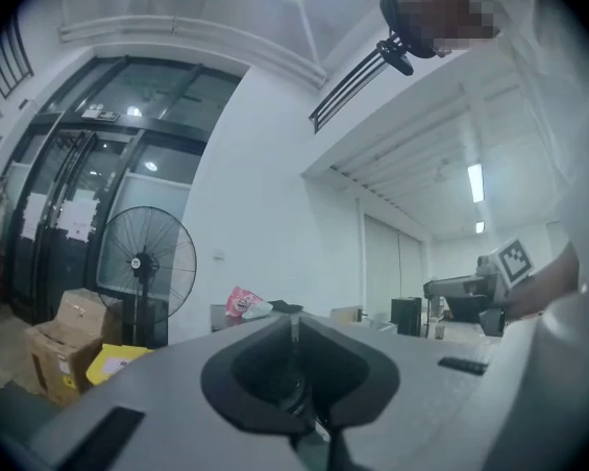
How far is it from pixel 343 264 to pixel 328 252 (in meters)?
0.312

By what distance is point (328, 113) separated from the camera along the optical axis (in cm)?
197.0

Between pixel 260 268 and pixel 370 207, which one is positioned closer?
pixel 260 268

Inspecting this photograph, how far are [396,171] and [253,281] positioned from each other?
8.120 ft

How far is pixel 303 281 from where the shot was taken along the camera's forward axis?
5.771 feet

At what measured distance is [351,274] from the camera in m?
2.187

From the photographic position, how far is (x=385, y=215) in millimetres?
3015

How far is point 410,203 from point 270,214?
9.866ft

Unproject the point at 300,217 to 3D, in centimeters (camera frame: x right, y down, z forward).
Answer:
(7.5, -22.3, 190.3)

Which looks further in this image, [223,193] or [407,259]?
[407,259]

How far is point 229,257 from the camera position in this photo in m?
1.407

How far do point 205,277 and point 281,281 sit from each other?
75.7 centimetres

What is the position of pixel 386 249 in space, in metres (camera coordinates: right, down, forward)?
(1.988, 0.297, 3.133)

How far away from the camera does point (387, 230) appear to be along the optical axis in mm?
3309

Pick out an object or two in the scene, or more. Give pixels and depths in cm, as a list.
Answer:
- machine [235, 319]: 73.5 cm

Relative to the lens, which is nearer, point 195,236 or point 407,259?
point 195,236

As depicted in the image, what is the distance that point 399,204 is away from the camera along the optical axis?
3.011 metres

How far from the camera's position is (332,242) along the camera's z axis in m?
2.097
